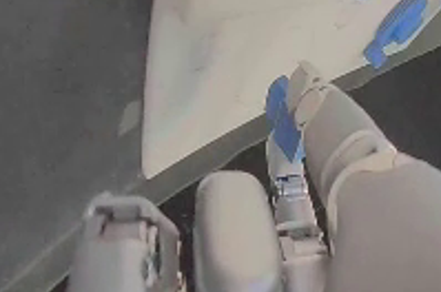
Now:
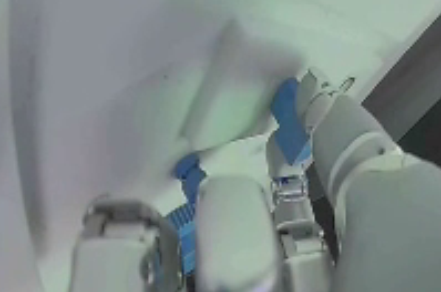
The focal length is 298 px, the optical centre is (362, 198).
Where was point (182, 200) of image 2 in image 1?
out of view
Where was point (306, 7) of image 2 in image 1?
out of view
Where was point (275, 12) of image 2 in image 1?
out of view
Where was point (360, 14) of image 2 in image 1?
out of view
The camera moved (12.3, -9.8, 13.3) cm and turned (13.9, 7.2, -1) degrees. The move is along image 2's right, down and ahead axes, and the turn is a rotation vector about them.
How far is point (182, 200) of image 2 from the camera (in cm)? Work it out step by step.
In image 1: out of view, so can't triangulate
Estimated depth: about 15.2 cm
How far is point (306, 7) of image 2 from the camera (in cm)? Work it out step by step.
In image 1: out of view, so can't triangulate
Estimated depth: about 10.5 cm
